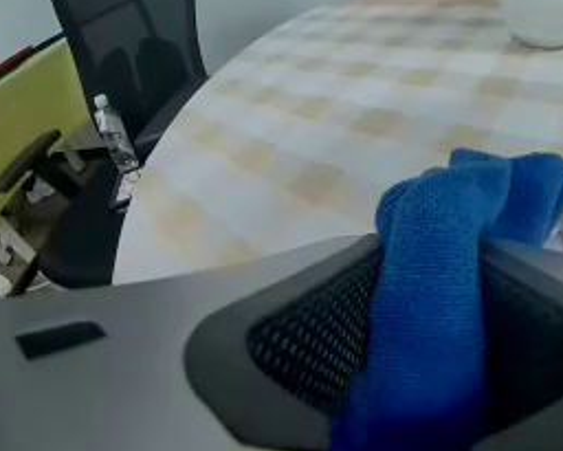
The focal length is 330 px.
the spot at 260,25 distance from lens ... 1203mm.
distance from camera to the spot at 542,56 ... 196mm.
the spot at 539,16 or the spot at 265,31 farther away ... The spot at 265,31.
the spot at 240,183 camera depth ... 252mm.
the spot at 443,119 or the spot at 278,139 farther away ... The spot at 278,139.
